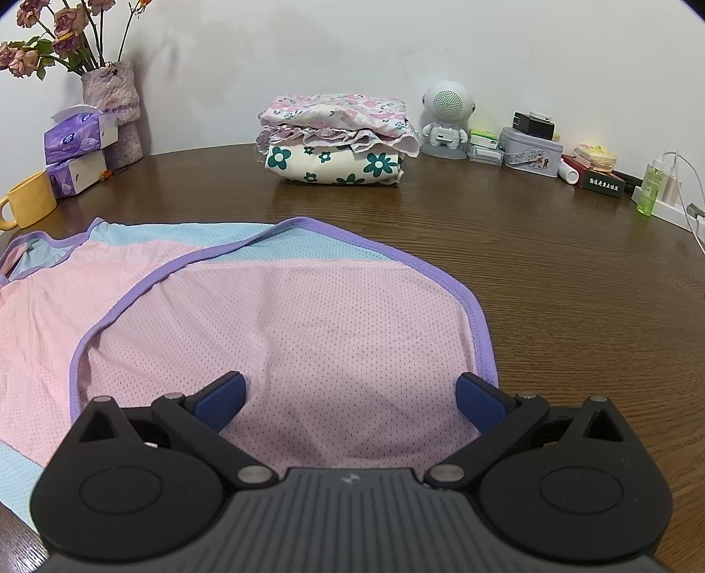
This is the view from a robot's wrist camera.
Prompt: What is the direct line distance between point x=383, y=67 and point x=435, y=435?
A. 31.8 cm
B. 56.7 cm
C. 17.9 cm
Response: B. 56.7 cm

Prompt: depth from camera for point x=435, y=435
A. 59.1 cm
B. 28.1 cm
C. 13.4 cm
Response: C. 13.4 cm

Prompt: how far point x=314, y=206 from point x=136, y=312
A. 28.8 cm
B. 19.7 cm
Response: B. 19.7 cm

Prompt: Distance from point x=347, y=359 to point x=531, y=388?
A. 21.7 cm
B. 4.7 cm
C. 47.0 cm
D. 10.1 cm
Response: D. 10.1 cm

